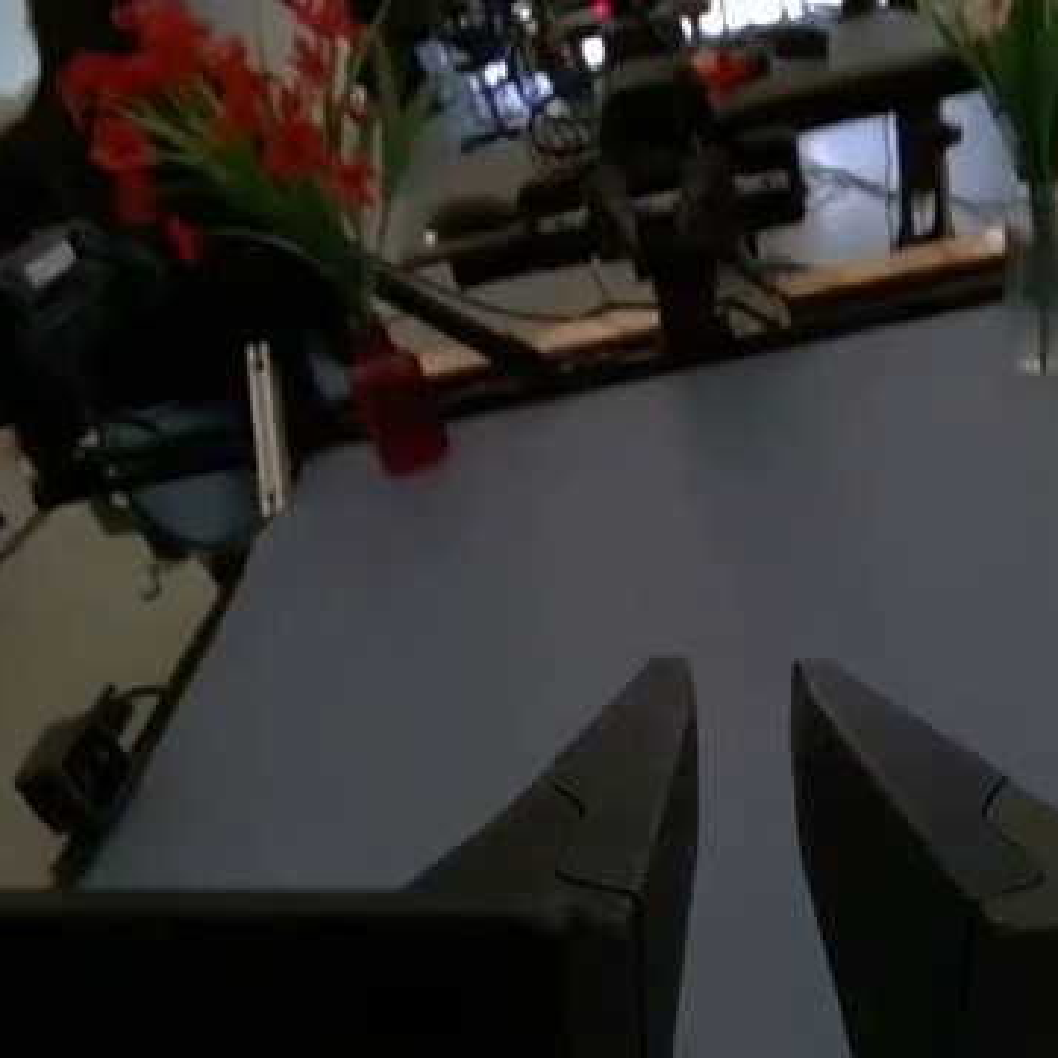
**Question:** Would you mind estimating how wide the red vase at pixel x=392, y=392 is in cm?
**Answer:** roughly 6.1cm

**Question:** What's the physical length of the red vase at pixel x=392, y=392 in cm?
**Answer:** roughly 12.3cm

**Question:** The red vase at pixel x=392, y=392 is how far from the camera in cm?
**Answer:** roughly 76.5cm

